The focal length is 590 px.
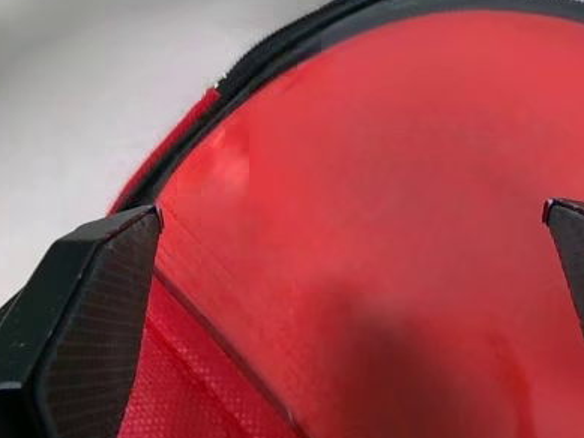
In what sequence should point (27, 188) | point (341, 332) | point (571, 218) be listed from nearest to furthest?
point (571, 218) < point (341, 332) < point (27, 188)

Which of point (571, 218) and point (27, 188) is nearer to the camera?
point (571, 218)

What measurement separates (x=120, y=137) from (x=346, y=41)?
0.281 ft

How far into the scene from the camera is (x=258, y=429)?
12.6 cm

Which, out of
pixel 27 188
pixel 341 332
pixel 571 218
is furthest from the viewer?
pixel 27 188

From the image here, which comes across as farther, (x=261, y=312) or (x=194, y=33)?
(x=194, y=33)

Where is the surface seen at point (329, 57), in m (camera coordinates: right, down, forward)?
(0.012, -0.050, 0.179)

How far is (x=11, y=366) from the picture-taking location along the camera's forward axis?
6.2 centimetres

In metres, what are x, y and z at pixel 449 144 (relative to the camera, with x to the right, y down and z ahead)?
(0.043, -0.020, 0.159)

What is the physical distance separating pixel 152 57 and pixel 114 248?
160mm

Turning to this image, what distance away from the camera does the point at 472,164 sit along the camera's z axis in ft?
0.507

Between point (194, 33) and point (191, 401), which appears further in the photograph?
point (194, 33)

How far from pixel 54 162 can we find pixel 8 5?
0.097 m

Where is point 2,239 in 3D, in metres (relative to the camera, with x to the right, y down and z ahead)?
(-0.096, 0.007, 0.196)

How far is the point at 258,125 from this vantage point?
0.558 feet

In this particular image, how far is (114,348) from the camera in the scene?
0.082m

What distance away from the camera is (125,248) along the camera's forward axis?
8.6 cm

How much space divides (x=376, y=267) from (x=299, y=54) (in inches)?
2.98

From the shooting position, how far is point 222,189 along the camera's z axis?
0.528ft

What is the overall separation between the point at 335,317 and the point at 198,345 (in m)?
0.032

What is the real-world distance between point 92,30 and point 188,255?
0.437 feet

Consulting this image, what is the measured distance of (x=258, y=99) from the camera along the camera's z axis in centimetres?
17.4

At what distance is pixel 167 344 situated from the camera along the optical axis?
135 mm
